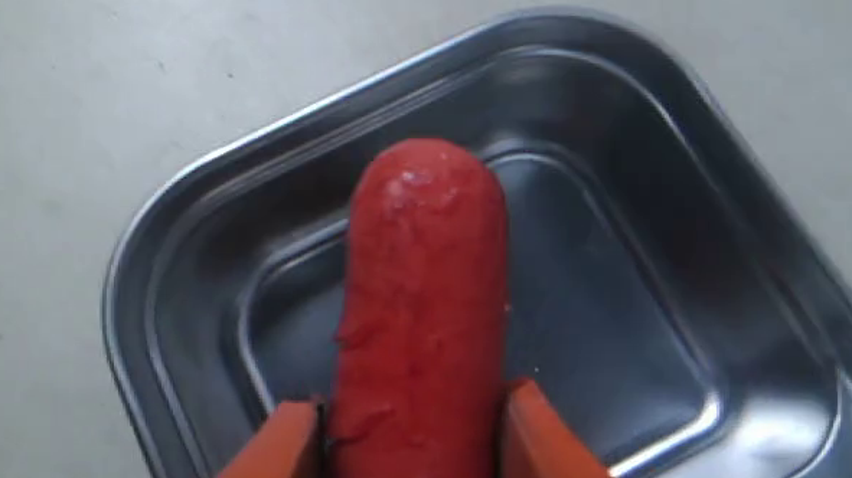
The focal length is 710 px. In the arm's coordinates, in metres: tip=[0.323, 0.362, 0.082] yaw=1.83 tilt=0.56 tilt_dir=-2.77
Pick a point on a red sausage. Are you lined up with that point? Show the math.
Red sausage: pixel (417, 376)
Where the gripper would land: (430, 428)
Offset right in the image: about 0.002 m
Offset up in the image: about 0.011 m
Image right, in the arm's axes = (cos(yaw), sin(yaw)) = (cos(1.83), sin(1.83)) = (-0.256, 0.967)
Image up, in the arm's axes = (-sin(yaw), cos(yaw)) = (-0.967, -0.256)
Move = offset right * image right + offset up * image up = 0.002 * (-0.256, 0.967) + 0.011 * (-0.967, -0.256) = (-0.011, -0.001) m
Goal = tip + move = (0.323, 0.362) + (-0.011, -0.001) = (0.312, 0.361) m
Distance to move = sqrt((-0.011)^2 + (-0.001)^2) = 0.011 m
Lined up (within 0.02 m)? 0.011 < 0.02, so yes
